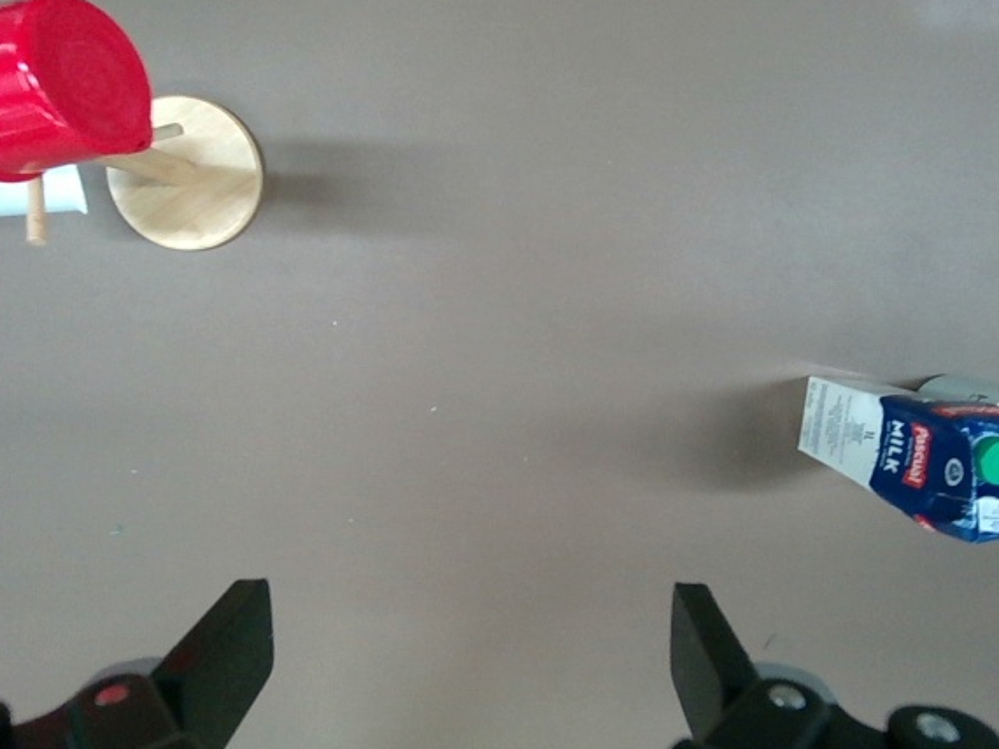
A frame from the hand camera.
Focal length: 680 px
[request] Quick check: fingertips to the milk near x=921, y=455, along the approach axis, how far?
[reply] 12.2 inches
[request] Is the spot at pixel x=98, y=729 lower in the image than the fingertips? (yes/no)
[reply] yes
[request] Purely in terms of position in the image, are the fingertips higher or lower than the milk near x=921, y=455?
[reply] lower
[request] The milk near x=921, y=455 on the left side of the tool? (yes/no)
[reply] no
